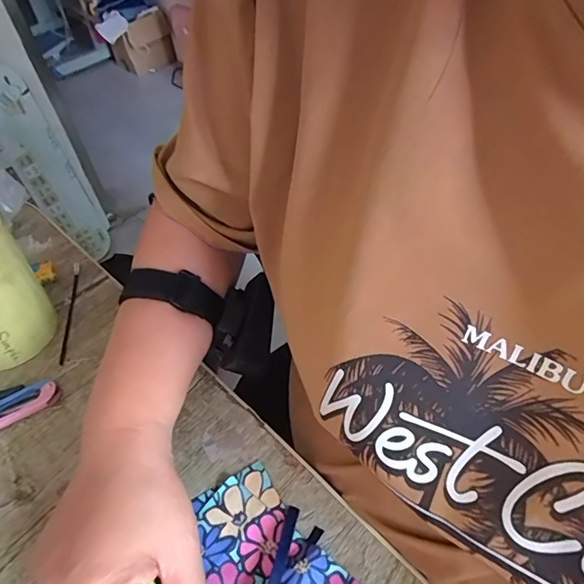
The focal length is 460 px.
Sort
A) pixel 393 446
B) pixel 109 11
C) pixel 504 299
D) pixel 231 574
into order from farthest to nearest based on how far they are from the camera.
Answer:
pixel 109 11, pixel 231 574, pixel 393 446, pixel 504 299

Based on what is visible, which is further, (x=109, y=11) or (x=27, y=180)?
(x=109, y=11)

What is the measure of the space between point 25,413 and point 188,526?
0.557ft

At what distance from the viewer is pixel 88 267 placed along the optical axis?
0.43m

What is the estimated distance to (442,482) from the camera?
0.18 meters

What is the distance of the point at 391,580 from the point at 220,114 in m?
0.27

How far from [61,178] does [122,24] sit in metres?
1.46

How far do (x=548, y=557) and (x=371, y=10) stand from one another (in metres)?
0.20

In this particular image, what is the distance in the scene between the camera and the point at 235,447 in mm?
307

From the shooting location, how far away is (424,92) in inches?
6.13

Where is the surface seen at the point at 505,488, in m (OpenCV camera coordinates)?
(0.080, 0.073, 0.171)

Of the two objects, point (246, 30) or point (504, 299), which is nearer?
point (504, 299)

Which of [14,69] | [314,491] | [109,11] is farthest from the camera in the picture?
[109,11]

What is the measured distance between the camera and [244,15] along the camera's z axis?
0.20m

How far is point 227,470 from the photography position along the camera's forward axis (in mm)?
297

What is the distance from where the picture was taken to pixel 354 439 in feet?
0.67

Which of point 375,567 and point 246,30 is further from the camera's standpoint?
point 375,567

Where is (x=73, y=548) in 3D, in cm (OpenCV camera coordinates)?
(-10.2, 11.9, 21.3)

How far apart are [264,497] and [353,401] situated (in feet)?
0.41

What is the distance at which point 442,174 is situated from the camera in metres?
0.16

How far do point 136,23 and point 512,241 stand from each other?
2.76 m

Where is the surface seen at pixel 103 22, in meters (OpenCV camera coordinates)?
(-0.946, -1.356, 2.305)

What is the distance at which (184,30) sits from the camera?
217.9 centimetres
